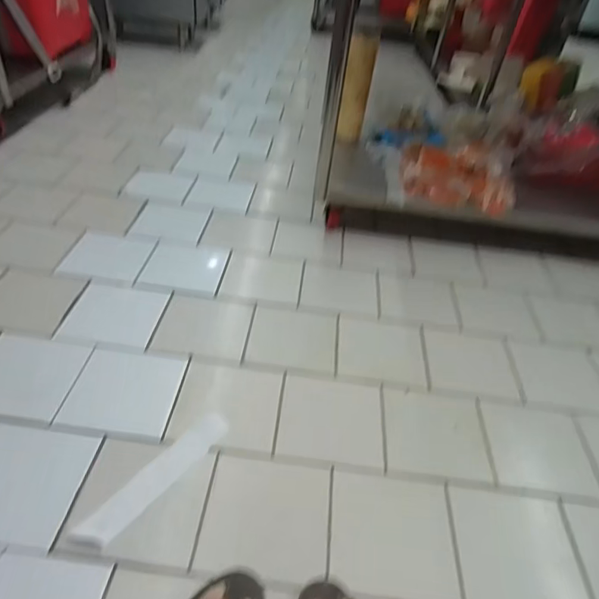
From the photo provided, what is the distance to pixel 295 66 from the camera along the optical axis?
2370 mm

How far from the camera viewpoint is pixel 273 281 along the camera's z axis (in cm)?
116.7

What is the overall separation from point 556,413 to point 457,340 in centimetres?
24.3

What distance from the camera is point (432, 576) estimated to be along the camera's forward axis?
708 mm

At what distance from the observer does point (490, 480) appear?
822 millimetres

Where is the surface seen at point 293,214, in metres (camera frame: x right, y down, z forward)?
(-0.019, -0.255, 1.402)

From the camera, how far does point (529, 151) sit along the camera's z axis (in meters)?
1.343

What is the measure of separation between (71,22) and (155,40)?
737 millimetres

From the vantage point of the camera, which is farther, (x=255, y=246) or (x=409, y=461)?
(x=255, y=246)

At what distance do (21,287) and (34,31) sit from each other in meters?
1.042

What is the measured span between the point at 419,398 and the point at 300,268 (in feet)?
1.506

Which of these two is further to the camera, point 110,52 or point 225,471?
point 110,52

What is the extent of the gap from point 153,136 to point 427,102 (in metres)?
0.935

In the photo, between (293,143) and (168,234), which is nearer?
(168,234)

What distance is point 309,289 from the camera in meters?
1.163

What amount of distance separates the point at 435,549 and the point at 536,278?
2.720 ft

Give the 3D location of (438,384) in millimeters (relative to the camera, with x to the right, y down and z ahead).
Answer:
(289, 178, 975)

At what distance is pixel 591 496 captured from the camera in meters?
0.809

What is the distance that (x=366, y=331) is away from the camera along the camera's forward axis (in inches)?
42.14

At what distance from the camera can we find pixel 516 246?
1.388 metres

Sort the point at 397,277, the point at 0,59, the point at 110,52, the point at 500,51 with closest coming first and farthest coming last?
the point at 397,277 < the point at 0,59 < the point at 500,51 < the point at 110,52

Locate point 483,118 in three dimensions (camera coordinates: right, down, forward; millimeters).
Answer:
(588, -580, 1501)

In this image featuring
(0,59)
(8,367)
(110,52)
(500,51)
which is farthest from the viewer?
(110,52)
